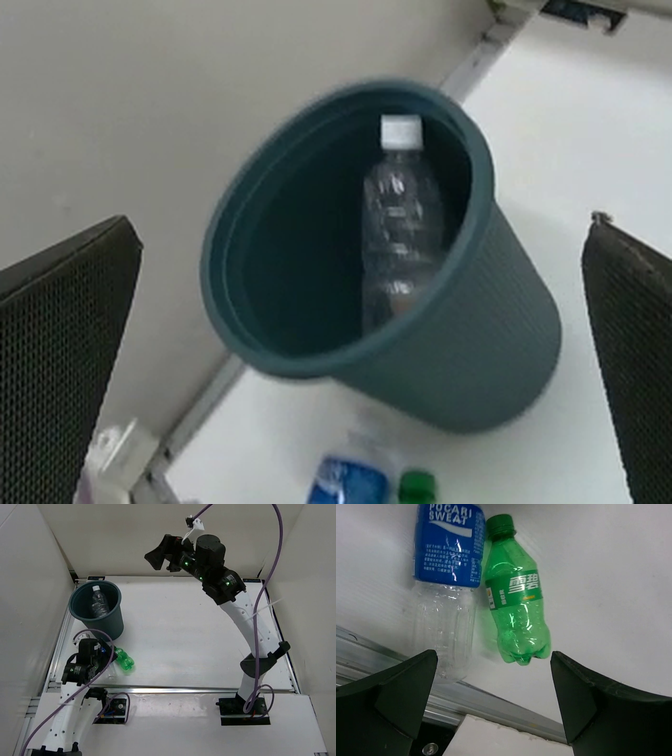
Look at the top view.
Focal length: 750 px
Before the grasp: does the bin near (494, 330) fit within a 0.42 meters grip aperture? yes
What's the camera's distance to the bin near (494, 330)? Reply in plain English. I'd say 0.525 meters.
